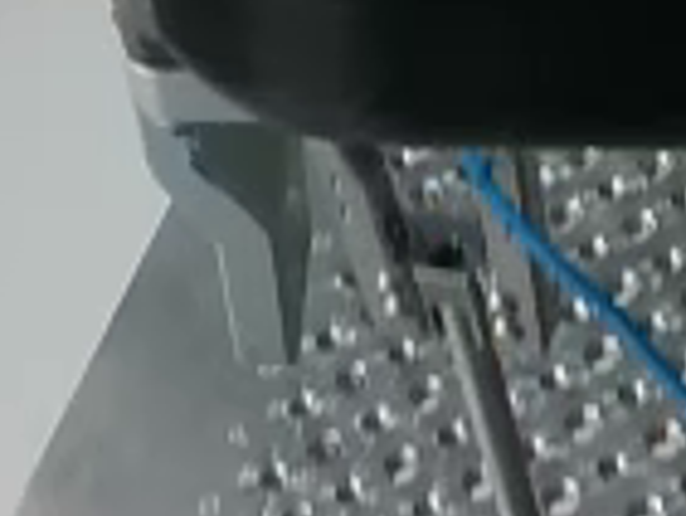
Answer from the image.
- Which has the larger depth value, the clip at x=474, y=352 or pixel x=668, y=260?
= pixel x=668, y=260
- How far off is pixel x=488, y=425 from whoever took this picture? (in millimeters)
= 276
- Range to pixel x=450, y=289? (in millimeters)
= 240
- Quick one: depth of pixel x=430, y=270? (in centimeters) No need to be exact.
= 24
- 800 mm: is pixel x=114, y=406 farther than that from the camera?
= No.
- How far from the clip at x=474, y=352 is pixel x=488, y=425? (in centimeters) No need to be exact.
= 2
